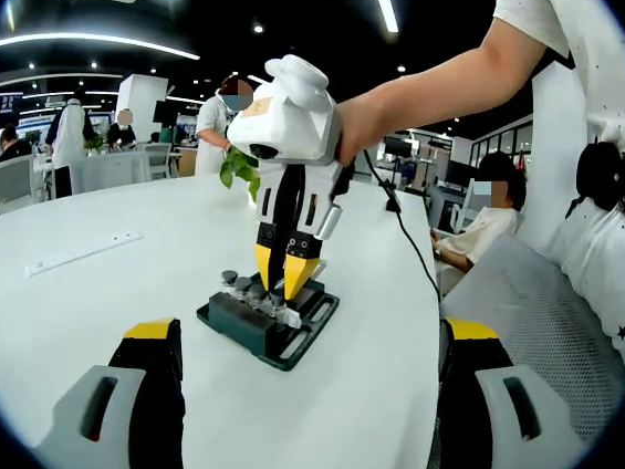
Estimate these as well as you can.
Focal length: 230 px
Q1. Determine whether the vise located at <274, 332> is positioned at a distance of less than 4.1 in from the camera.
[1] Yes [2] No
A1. 2

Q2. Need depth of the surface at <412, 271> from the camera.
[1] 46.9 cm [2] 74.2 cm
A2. 1

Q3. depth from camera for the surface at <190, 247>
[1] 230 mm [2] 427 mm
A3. 2

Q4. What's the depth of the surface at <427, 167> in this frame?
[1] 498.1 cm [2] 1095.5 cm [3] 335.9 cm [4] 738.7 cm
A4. 1

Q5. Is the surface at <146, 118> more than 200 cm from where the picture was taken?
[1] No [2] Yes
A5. 2

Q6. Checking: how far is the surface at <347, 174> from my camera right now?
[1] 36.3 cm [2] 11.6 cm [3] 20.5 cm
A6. 3

